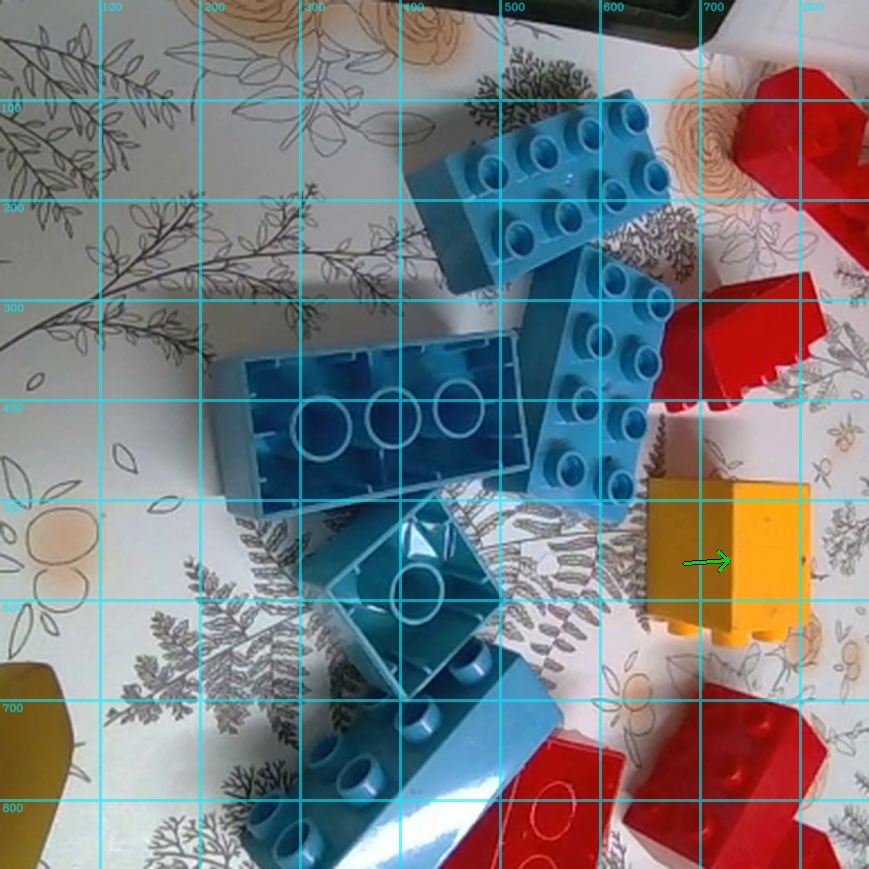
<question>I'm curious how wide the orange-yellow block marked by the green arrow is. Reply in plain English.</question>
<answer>roughly 43 millimetres</answer>
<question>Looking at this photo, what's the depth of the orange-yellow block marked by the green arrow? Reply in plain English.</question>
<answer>Its depth is about 223 millimetres.</answer>
